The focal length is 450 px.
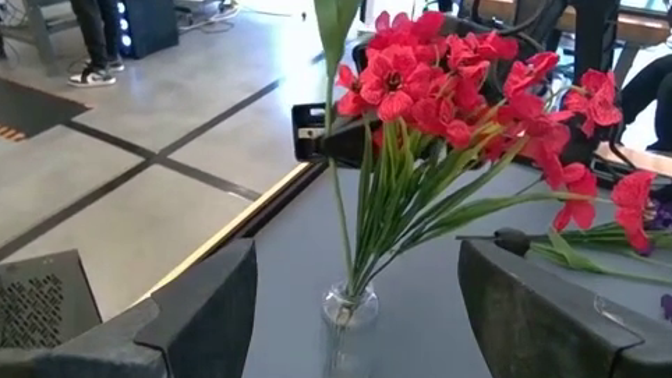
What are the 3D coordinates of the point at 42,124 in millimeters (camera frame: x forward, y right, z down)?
(2339, -1579, -345)

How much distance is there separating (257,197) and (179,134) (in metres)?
0.693

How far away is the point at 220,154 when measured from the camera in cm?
221.4

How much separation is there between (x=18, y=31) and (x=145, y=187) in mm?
1817

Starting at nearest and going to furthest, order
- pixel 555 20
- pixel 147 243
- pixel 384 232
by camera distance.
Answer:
pixel 384 232 → pixel 555 20 → pixel 147 243

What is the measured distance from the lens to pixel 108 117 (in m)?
2.440

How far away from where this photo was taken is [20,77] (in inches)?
108.91

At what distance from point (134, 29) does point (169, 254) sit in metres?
2.068

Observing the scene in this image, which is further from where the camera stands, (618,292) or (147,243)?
(147,243)

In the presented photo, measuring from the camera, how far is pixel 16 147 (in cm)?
215.5

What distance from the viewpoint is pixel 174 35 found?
3.368 metres

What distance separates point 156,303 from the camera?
7.2cm

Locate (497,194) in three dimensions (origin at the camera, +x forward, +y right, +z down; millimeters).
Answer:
(732, 256, 9)

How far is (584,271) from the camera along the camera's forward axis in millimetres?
606

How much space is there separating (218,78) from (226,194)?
127.6 centimetres

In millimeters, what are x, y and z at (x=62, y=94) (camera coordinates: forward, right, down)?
(2632, -1656, -573)

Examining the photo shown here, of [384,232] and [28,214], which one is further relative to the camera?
[28,214]

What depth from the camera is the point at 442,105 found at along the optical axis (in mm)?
247

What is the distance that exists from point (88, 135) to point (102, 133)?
0.069 m

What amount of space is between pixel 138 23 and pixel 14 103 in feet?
3.215

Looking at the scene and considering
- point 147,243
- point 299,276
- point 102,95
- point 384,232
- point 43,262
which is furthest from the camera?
point 102,95

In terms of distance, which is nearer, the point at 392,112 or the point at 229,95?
the point at 392,112

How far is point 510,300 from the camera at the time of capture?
0.275ft
